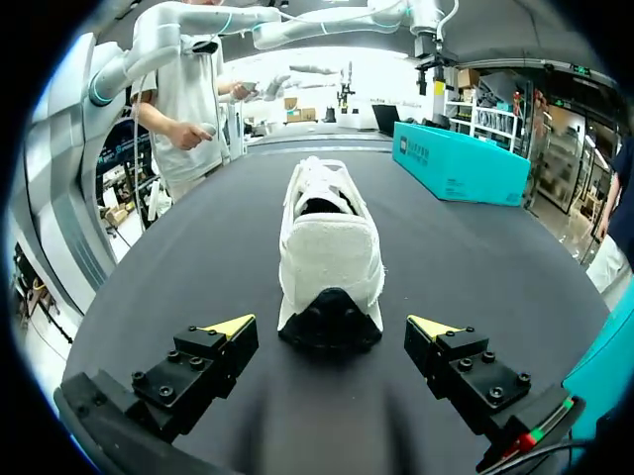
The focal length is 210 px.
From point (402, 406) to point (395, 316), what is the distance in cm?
9.0

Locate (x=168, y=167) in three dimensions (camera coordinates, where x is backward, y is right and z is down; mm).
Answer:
(-587, -639, -297)

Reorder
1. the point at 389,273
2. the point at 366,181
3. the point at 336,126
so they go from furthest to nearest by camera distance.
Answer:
1. the point at 336,126
2. the point at 366,181
3. the point at 389,273

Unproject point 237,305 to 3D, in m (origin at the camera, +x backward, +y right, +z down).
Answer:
(-0.198, -0.101, 0.066)

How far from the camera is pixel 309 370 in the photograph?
14.6cm

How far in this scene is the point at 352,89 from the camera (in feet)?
4.344

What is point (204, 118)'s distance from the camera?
61.5 cm

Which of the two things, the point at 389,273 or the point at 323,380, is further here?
the point at 389,273

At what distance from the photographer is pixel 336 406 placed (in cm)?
12.1

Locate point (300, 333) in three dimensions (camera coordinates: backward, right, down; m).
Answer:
(-0.147, -0.024, 0.069)

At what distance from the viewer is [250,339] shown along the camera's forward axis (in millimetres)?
101

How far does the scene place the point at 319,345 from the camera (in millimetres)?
162

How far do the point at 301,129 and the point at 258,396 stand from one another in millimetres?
1976

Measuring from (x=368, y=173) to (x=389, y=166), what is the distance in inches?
4.46

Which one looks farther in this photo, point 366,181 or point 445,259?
point 366,181

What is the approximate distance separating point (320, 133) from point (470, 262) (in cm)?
143.9

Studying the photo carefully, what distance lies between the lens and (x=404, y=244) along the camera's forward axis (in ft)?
0.919

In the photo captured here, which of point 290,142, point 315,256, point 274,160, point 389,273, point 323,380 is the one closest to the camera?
point 315,256

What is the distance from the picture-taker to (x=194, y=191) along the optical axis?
1.629 ft

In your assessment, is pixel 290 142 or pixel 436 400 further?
pixel 290 142

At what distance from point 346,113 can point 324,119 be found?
1991 mm

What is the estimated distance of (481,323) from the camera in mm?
167

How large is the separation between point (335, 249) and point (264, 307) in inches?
5.12
